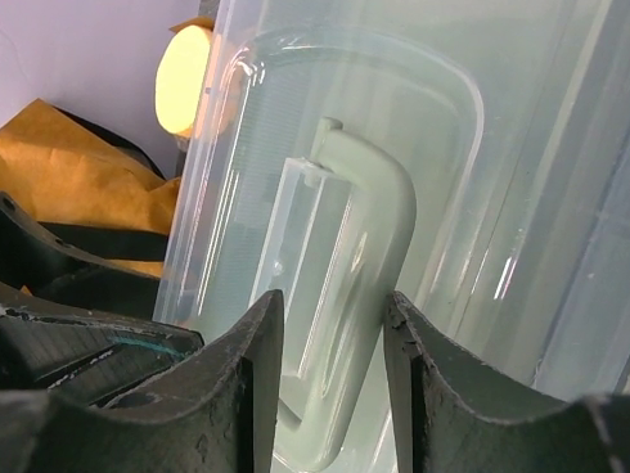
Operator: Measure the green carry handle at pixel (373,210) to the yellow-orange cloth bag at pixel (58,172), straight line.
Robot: 0.482 meters
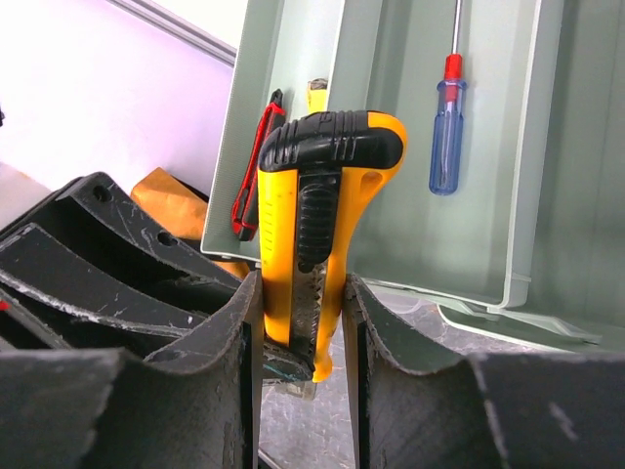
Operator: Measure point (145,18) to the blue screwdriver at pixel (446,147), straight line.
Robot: 0.661 meters
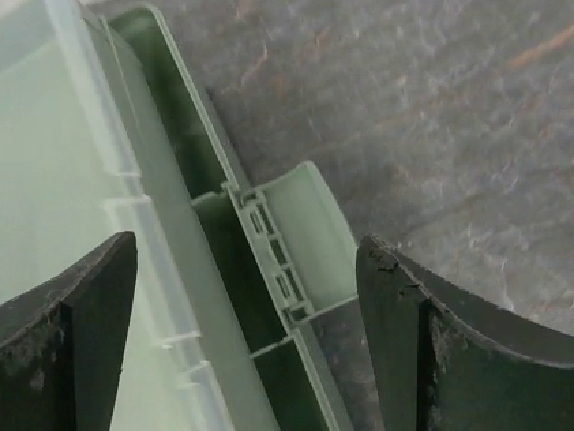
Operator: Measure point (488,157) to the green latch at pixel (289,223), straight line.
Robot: 0.173 meters
